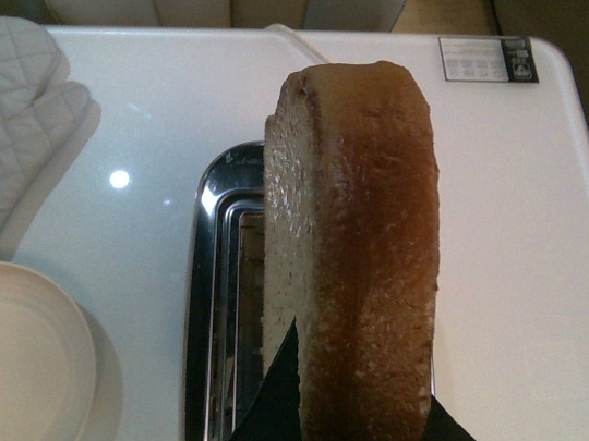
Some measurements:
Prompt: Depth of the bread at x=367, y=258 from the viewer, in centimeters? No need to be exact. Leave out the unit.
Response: 6

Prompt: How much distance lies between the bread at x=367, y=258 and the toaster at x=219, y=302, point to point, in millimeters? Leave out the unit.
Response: 223

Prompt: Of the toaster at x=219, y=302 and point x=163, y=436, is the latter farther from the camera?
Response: yes

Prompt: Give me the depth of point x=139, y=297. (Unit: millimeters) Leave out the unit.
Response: 446

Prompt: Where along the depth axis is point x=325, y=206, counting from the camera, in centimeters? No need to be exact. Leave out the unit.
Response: 6

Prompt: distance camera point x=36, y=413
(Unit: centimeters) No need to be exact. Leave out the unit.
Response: 40

